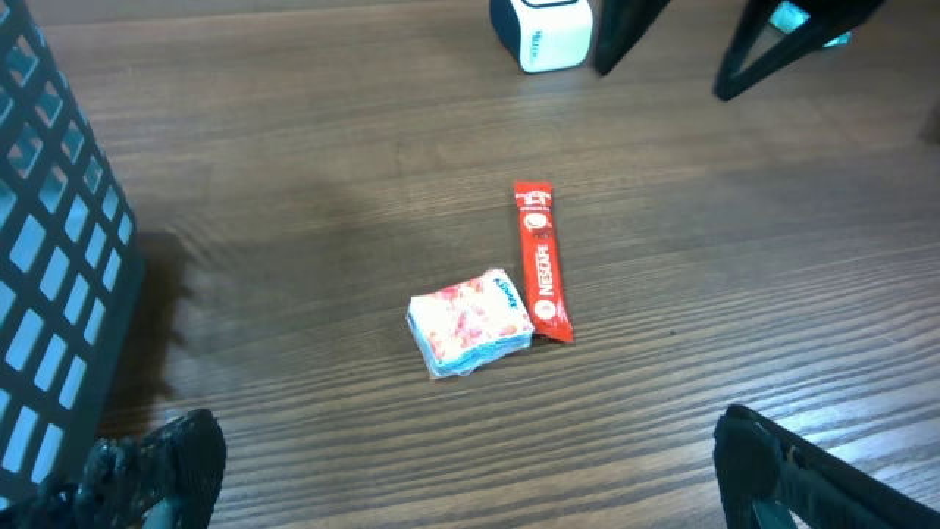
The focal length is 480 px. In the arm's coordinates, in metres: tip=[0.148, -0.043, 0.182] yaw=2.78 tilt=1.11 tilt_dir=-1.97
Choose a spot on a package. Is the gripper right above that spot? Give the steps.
Package: pixel (467, 321)
Spot straight below the gripper: below the picture
Error right in the picture ≈ 0.009 m
Error up in the picture ≈ 0.125 m
Picture right, in the arm's axes = (cos(yaw), sin(yaw)) = (cos(2.78), sin(2.78)) = (-0.935, 0.354)
Picture up, in the arm's axes = (-sin(yaw), cos(yaw)) = (-0.354, -0.935)
Move = error right · picture right + error up · picture up = 0.009 · (-0.935, 0.354) + 0.125 · (-0.354, -0.935) = (-0.053, -0.114) m
Goal = tip + move = (0.148, -0.043) + (-0.053, -0.114) = (0.095, -0.157) m
Distance to move = √((-0.053)² + (-0.114)²) = 0.126 m
Lined up (within 0.02 m)? 0.126 ≥ 0.02, so no
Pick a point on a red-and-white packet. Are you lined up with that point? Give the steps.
Red-and-white packet: pixel (533, 191)
Spot straight below the gripper: below the picture
Error right in the picture ≈ 0.065 m
Error up in the picture ≈ 0.265 m
Picture right, in the arm's axes = (cos(yaw), sin(yaw)) = (cos(2.78), sin(2.78)) = (-0.935, 0.354)
Picture up, in the arm's axes = (-sin(yaw), cos(yaw)) = (-0.354, -0.935)
Move = error right · picture right + error up · picture up = 0.065 · (-0.935, 0.354) + 0.265 · (-0.354, -0.935) = (-0.155, -0.225) m
Goal = tip + move = (0.148, -0.043) + (-0.155, -0.225) = (-0.007, -0.268) m
Distance to move = √((-0.155)² + (-0.225)²) = 0.273 m
Lined up (within 0.02 m)? 0.273 ≥ 0.02, so no
